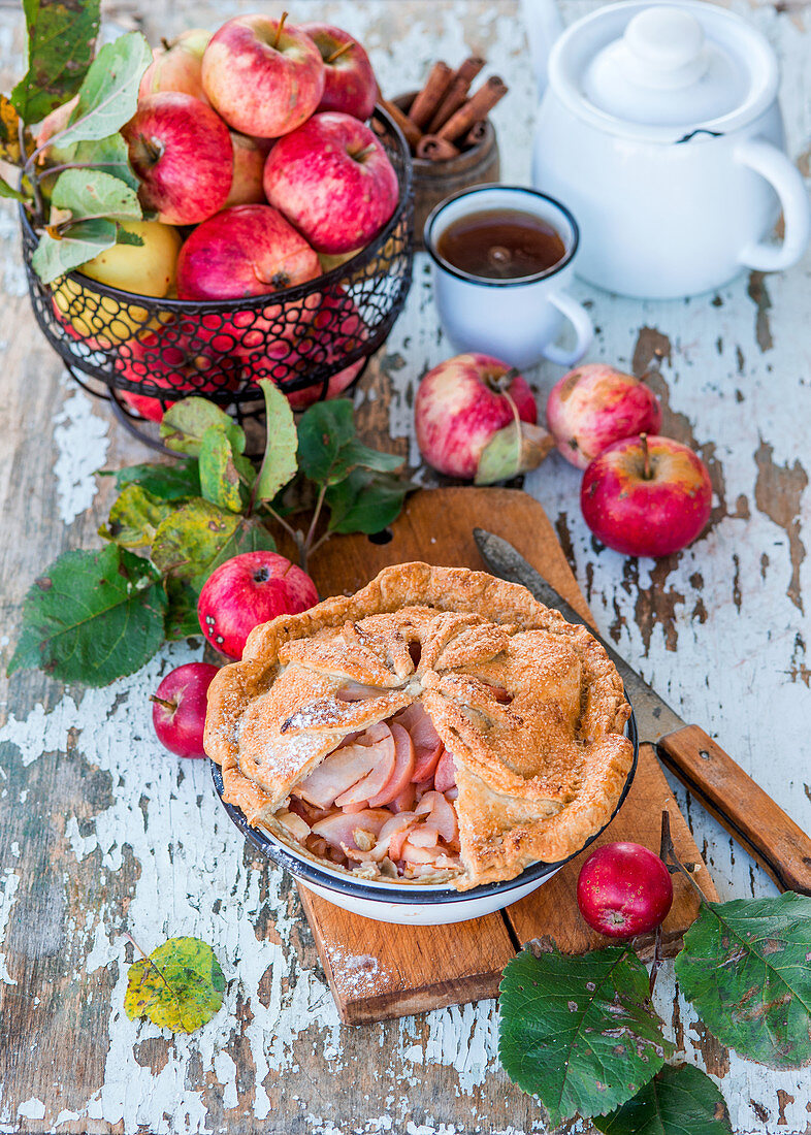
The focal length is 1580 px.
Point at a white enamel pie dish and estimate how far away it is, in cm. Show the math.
Location: (401, 893)
Edges: (249, 841), (598, 835)
Span in the image = sqrt((598 - 249)**2 + (841 - 835)**2) = 349 px
Physical span ~ 16.9 cm
Distance from the camera = focal length * physical span / span in the image = 1580 * 16.9 / 349 = 76.5 cm
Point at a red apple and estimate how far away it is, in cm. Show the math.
Location: (244, 256)
Edges: (177, 265), (309, 247)
Span in the image = sqrt((309 - 177)**2 + (265 - 247)**2) = 133 px
Physical span ~ 7.7 cm
Distance from the camera = focal length * physical span / span in the image = 1580 * 7.7 / 133 = 91.5 cm
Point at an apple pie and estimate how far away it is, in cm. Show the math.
Location: (423, 730)
Edges: (208, 723), (627, 740)
Span in the image = sqrt((627 - 208)**2 + (740 - 723)**2) = 419 px
Physical span ~ 21.3 cm
Distance from the camera = focal length * physical span / span in the image = 1580 * 21.3 / 419 = 80.3 cm
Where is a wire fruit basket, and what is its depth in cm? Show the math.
Location: (231, 331)
Edges: (68, 365), (409, 284)
Span in the image = sqrt((409 - 68)**2 + (365 - 284)**2) = 350 px
Physical span ~ 21.0 cm
Distance from the camera = focal length * physical span / span in the image = 1580 * 21.0 / 350 = 94.8 cm
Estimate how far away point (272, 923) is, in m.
0.846
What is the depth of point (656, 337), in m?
1.119
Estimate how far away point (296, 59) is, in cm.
91.9
